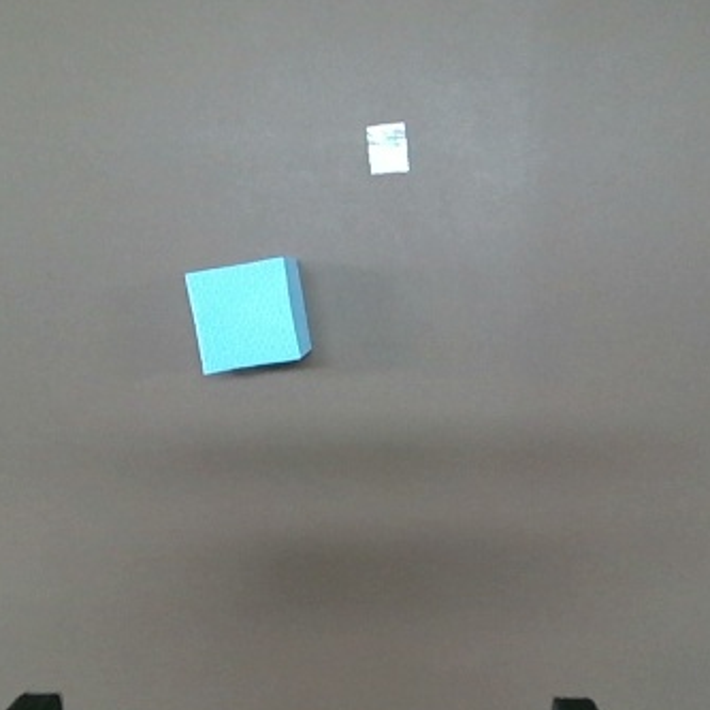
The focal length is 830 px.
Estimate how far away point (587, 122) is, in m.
0.504
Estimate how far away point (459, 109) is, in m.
0.506
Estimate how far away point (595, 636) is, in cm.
56.2
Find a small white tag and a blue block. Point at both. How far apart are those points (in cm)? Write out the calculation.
Small white tag: pixel (386, 141), depth ≈ 51.2 cm
Blue block: pixel (250, 312), depth ≈ 48.2 cm
Offset in the image plane ≈ 13.6 cm
Depth offset = 51.2 - 48.2 = 3.0 cm
Distance = √(offset in the image plane² + depth offset²) = √(13.6² + 3.0²) = 13.9 cm
